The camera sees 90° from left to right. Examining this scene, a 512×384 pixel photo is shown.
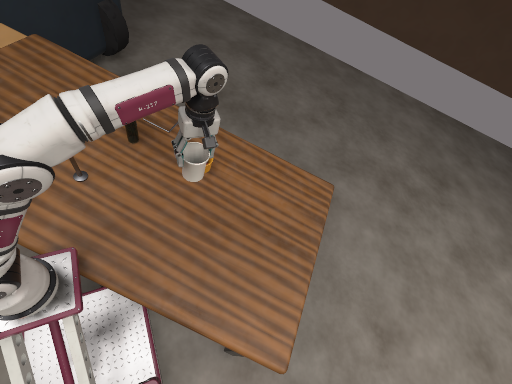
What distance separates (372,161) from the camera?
2.889 metres

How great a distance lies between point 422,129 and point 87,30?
403.5cm

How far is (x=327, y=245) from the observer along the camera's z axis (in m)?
2.159

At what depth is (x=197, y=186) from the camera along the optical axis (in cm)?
113.4

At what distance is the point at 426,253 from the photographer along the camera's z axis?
2.407 m

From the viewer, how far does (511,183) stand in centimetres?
343.9

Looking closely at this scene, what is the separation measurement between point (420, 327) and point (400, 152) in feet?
6.459

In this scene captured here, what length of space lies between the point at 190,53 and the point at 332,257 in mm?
1987

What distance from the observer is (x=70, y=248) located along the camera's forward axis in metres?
0.837

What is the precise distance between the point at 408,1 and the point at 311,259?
5636 millimetres

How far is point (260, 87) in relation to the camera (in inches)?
119.46

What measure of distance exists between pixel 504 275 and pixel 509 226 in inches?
29.98

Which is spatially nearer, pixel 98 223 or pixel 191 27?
pixel 98 223

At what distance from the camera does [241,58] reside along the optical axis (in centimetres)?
323.8

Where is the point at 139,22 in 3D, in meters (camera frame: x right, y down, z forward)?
(-1.394, -2.028, 3.049)

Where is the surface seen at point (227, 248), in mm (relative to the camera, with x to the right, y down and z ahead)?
(-115, 227, 1025)

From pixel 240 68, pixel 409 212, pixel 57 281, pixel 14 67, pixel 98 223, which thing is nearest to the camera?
pixel 57 281

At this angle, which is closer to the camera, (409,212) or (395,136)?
(409,212)

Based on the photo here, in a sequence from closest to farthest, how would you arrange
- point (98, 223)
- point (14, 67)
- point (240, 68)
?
point (98, 223) → point (14, 67) → point (240, 68)

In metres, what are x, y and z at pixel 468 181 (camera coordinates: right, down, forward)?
(2.662, -0.132, 3.194)

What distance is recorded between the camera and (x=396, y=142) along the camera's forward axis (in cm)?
320.7

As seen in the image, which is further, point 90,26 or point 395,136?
point 395,136

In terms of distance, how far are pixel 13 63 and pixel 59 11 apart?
3.582 ft
